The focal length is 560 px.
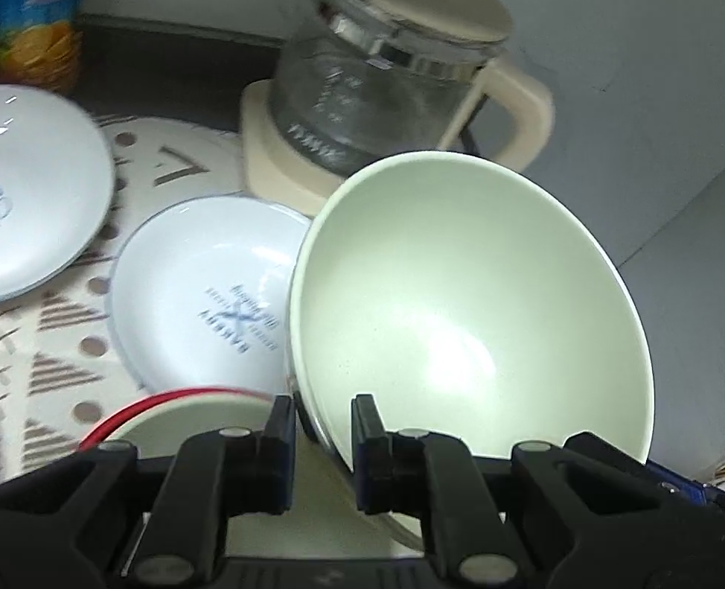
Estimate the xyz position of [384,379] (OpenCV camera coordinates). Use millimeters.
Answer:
(9, 33, 214)

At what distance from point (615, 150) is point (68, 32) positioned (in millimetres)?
703

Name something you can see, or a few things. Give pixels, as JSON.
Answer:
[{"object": "red-rimmed bowl", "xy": [191, 423]}]

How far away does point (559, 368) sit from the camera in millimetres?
221

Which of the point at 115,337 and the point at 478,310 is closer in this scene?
the point at 478,310

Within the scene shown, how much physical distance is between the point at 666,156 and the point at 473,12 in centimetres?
58.8

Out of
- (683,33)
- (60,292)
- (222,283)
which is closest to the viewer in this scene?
(60,292)

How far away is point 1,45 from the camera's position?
33.2 cm

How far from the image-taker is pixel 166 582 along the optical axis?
0.185 feet

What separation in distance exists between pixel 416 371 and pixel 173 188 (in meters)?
0.269

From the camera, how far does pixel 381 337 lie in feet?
0.712

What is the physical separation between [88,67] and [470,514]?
49.5 cm

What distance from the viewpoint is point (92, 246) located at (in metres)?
0.353

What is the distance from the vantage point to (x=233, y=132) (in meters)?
0.455

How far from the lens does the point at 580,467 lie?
0.298 feet

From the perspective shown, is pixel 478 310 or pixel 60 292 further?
pixel 60 292

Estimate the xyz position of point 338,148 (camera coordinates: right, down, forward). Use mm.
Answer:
(-17, -103, 383)

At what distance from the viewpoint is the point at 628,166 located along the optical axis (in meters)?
0.767
